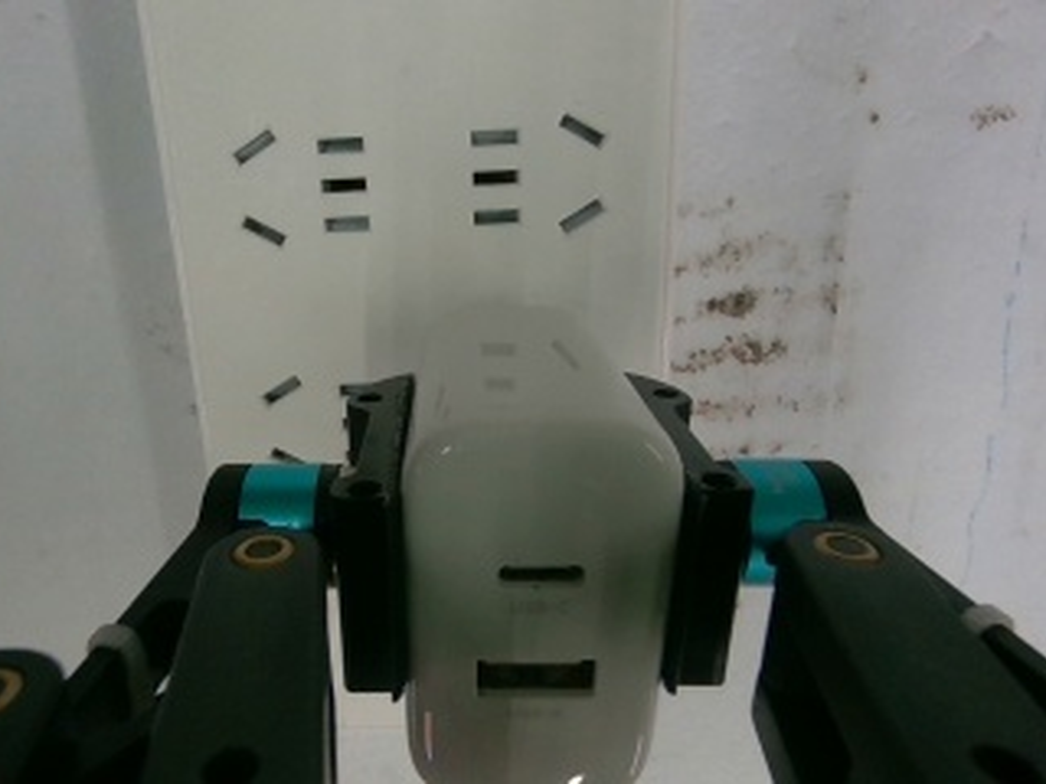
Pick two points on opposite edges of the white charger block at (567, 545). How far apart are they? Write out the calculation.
Physical size ≈ 2.9 cm
Endpoints: (406, 545), (674, 545)
Size in the image = 674 - 406 = 268 px
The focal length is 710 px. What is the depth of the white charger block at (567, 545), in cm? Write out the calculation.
Distance = focal length * physical size / size in the image = 710 * 2.9 / 268 = 7.7 cm
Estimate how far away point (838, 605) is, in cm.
6.2
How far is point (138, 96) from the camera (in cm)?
14.1
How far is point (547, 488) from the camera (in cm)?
7.4
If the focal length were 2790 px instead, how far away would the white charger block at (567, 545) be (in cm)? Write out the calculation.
Distance = focal length * physical size / size in the image = 2790 * 2.9 / 268 = 30.2 cm
